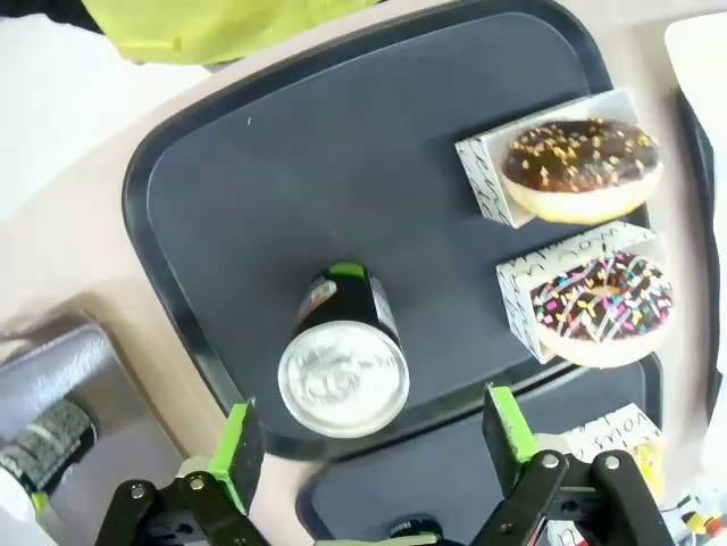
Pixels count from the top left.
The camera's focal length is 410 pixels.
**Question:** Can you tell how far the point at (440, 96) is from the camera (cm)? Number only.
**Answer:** 24.0

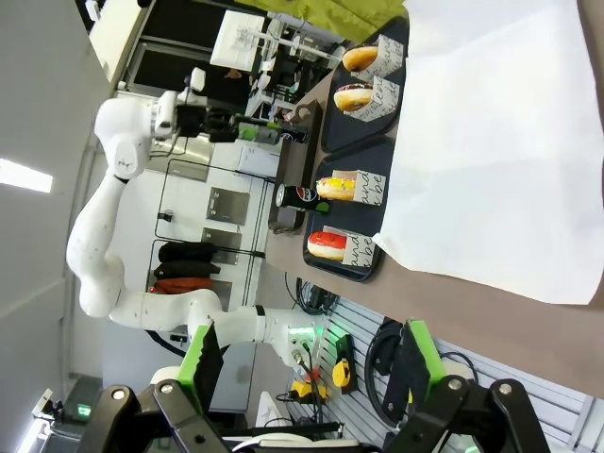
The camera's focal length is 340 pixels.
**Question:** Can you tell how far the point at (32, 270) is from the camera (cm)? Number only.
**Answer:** 239.4

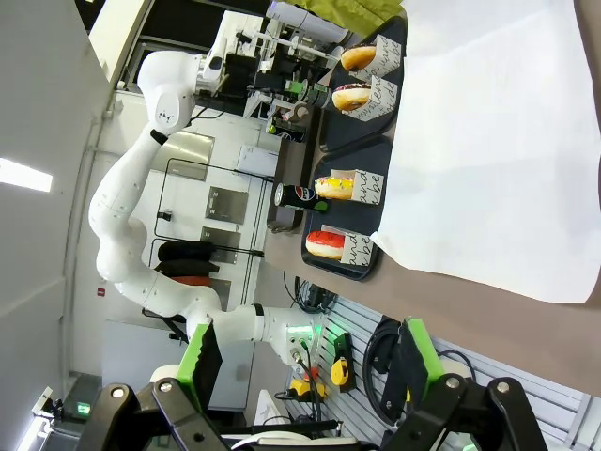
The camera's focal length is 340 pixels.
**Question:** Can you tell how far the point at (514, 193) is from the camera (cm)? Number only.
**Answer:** 30.5

